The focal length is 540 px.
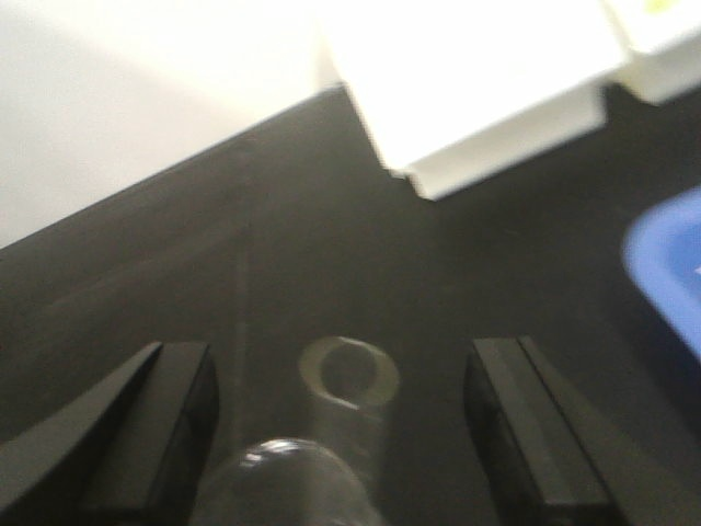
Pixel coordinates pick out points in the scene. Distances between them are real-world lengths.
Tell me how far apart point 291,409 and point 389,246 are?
0.13 m

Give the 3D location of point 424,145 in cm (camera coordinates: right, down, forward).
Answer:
(5.8, -6.3, 34.2)

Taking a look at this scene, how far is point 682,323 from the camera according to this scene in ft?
0.72

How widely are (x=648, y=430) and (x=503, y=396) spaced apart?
7.12 inches

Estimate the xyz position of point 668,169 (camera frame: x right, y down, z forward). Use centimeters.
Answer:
(19.8, -4.5, 31.9)

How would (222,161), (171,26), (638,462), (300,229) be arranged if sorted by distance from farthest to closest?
(222,161)
(171,26)
(300,229)
(638,462)

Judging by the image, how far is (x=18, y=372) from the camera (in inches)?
19.64

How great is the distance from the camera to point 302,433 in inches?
12.10

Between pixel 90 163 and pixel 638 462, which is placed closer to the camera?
pixel 638 462

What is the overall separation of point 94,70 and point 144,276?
0.23m

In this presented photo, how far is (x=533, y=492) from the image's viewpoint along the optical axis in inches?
2.86

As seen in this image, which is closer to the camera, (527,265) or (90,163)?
(527,265)

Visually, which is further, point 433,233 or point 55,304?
point 55,304

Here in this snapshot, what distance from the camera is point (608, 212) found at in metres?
0.32

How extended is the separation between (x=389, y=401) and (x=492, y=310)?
78 mm

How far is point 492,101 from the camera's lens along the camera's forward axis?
0.34 metres

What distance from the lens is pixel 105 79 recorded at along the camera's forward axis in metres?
0.58

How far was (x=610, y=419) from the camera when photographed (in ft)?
0.78

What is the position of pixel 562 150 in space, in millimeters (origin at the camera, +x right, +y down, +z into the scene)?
(158, -65, 374)

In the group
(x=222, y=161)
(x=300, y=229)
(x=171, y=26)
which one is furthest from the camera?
(x=222, y=161)

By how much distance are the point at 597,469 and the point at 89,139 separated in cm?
64.6

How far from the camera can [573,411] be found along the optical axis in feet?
0.28

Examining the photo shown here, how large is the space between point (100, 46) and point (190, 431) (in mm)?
565
